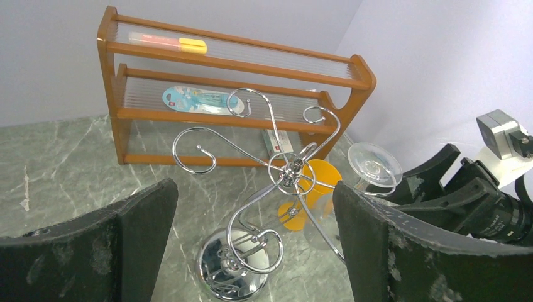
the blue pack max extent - 172 millimetres
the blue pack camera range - 571 millimetres
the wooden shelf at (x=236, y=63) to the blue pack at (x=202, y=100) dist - 145 millimetres
